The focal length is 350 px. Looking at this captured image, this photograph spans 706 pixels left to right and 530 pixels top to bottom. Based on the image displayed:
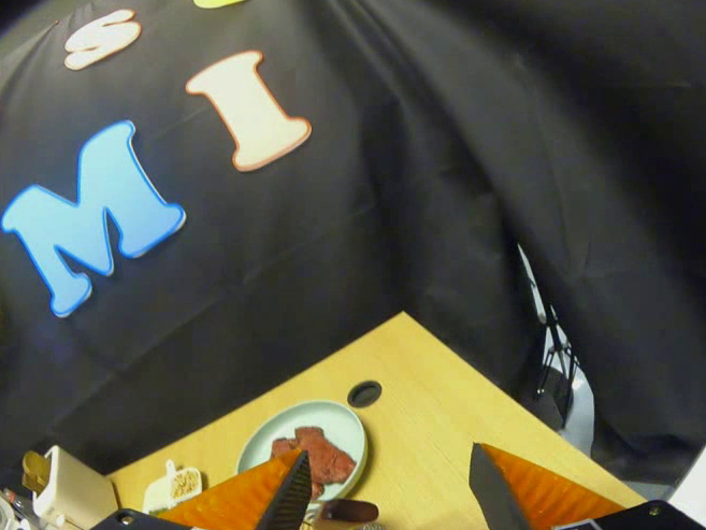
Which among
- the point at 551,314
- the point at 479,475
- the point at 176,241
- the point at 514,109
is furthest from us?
the point at 551,314

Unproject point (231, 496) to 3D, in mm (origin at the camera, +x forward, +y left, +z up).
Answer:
(89, 46, -89)

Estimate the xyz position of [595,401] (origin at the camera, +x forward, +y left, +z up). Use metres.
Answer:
(0.586, -0.558, -0.339)

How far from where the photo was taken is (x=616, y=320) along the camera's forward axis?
0.48 metres

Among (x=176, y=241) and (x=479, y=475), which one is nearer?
(x=479, y=475)

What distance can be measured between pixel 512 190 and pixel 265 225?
1.530 ft

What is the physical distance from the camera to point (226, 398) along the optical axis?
0.68 m

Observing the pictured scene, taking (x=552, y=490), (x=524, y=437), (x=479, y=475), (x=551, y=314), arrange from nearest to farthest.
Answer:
1. (x=552, y=490)
2. (x=479, y=475)
3. (x=524, y=437)
4. (x=551, y=314)

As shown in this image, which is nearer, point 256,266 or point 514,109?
point 514,109

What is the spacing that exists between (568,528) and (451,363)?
421 mm

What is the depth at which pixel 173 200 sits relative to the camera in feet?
1.97

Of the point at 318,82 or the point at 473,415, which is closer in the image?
the point at 473,415

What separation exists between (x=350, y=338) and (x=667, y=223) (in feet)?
2.23

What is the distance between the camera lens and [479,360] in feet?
2.51

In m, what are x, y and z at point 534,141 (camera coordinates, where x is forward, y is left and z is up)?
(0.491, -0.296, 0.249)

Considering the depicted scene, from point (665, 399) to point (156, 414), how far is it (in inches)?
43.29

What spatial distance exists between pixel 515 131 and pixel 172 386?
2.879 ft

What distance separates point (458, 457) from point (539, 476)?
0.882 feet

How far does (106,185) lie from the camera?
0.54 metres

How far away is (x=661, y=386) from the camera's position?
42.1 cm

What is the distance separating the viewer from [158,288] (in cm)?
60.9

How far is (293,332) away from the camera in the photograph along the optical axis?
0.71 metres

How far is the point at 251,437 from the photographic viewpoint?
0.45m
